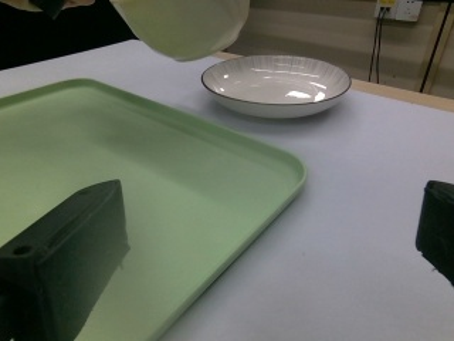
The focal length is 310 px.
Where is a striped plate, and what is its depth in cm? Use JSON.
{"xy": [277, 84], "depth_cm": 41.9}
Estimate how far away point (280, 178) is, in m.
0.25
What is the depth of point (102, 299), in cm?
16.8
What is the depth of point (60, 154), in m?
0.29
